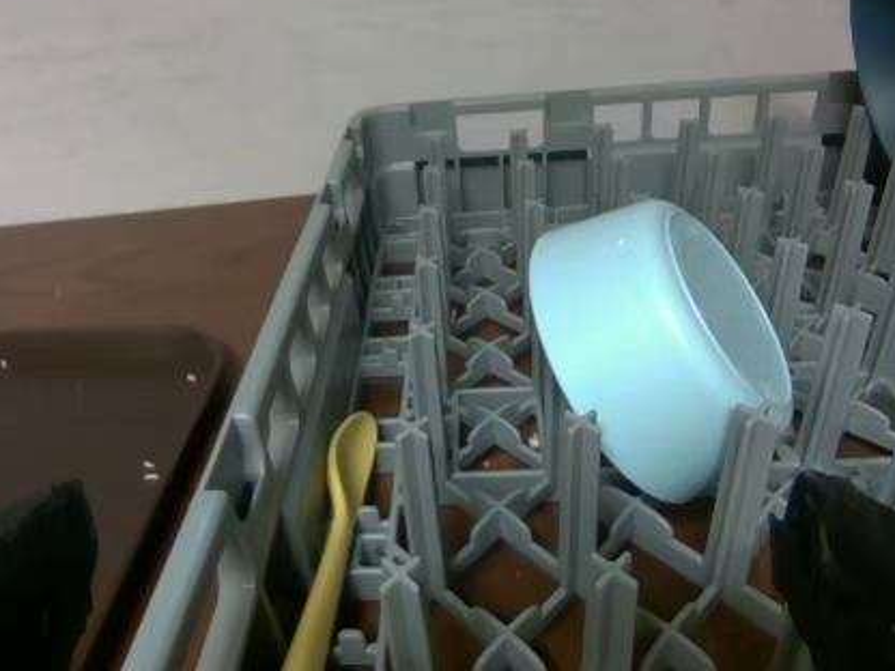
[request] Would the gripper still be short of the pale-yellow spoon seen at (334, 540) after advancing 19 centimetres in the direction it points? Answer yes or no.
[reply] No.
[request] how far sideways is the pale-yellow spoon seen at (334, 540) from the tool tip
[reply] The off-center distance of the pale-yellow spoon seen at (334, 540) from the gripper centerline is 34 millimetres to the left.
